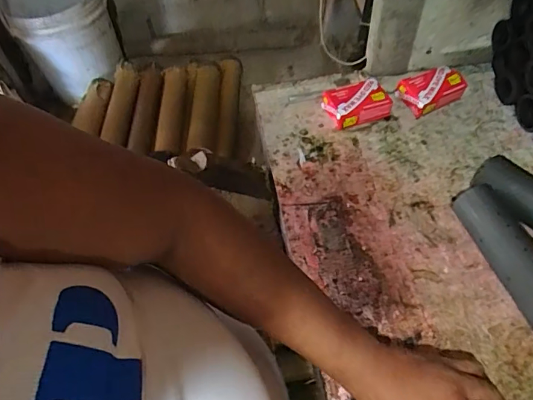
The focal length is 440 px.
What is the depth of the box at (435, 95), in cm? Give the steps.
Edge pixels: (402, 101), (461, 74)
Real size ≈ 10.6 cm
Size in pixels = √((461 - 402)² + (101 - 74)²) = 65 px
Distance = focal length · real size / size in pixels = 440 · 10.6 / 65 = 71.8 cm
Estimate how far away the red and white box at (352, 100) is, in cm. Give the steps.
Edge pixels: (326, 112), (389, 95)
Real size ≈ 10.3 cm
Size in pixels = √((389 - 326)² + (112 - 95)²) = 65 px
Distance = focal length · real size / size in pixels = 440 · 10.3 / 65 = 69.7 cm
